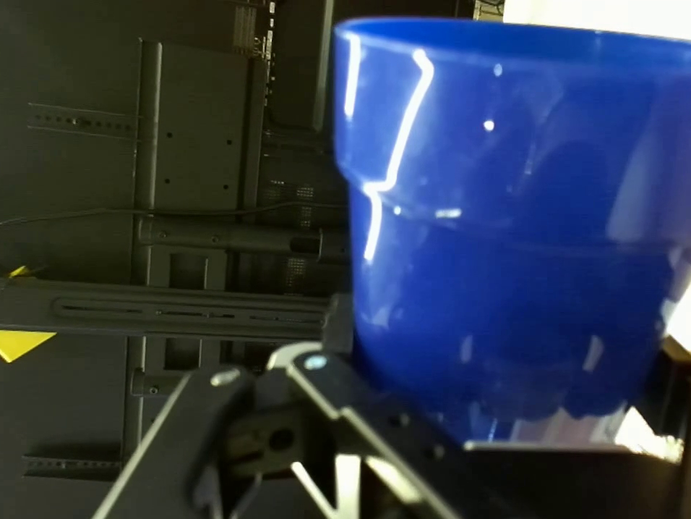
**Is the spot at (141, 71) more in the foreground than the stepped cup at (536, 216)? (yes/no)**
No.

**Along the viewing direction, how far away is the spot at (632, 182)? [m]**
0.078

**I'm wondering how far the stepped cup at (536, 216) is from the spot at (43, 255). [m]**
1.009

